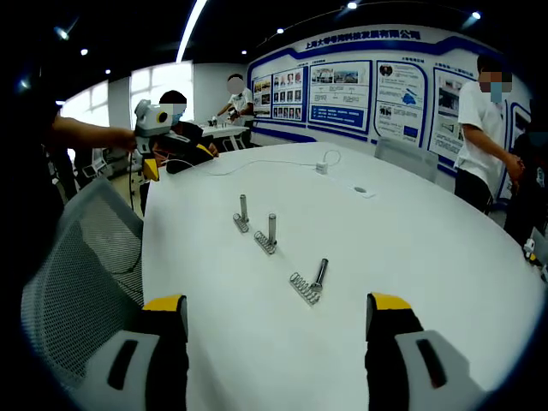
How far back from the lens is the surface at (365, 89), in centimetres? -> Somewhere near 174 cm.
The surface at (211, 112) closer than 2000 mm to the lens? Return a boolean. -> false
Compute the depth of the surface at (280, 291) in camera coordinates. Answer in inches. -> The depth is 9 in.
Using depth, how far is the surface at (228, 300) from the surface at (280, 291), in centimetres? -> Just about 7 cm.
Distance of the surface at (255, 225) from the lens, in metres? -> The surface at (255, 225) sits about 0.36 m away.
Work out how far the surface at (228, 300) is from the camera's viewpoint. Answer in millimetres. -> Close to 211 mm.
